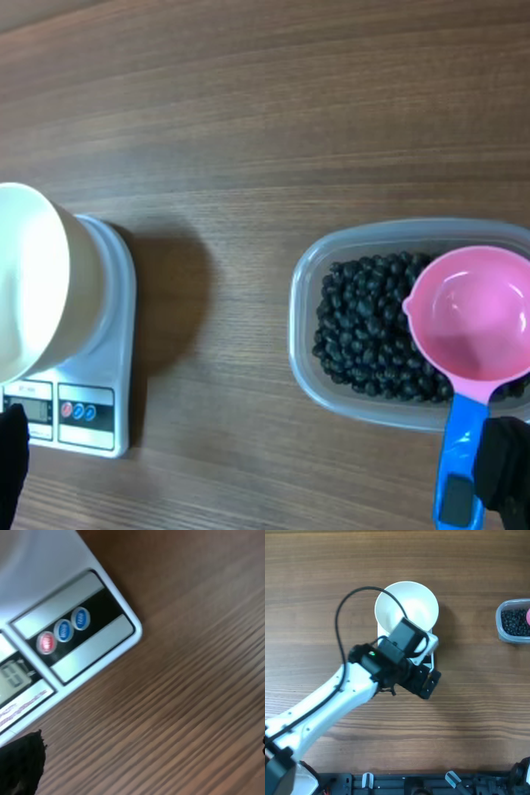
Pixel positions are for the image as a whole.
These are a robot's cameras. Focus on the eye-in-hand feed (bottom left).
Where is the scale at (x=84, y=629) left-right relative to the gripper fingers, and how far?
Left: 2.1 inches

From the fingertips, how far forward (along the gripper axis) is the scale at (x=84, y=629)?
3.6 inches

